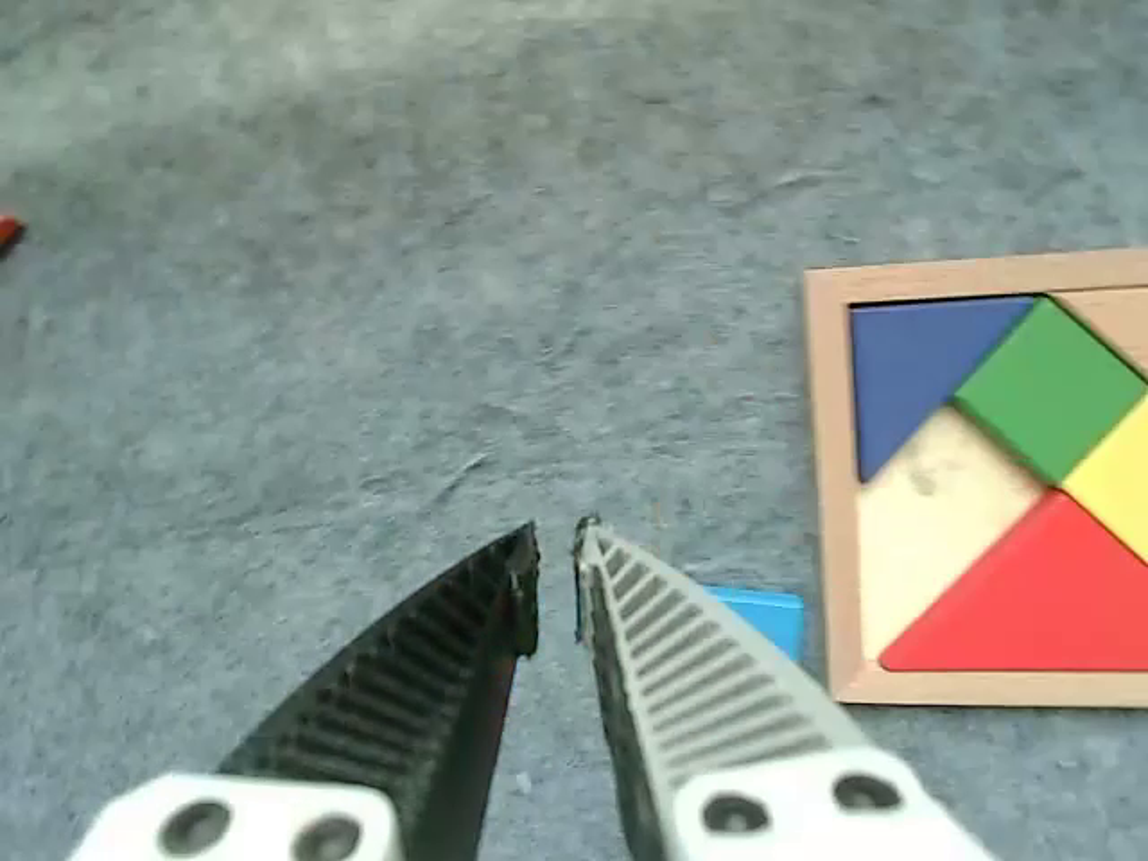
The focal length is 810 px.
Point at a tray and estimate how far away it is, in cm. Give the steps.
Position in the image: (829, 487)
Endpoints: (975, 259), (975, 705)
Apparent size = 705 - 259 = 446 px
True size ≈ 12.2 cm
Distance = focal length · true size / apparent size = 810 · 12.2 / 446 = 22.2 cm
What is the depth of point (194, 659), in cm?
26.1
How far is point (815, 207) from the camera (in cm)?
22.4
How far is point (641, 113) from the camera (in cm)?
22.6
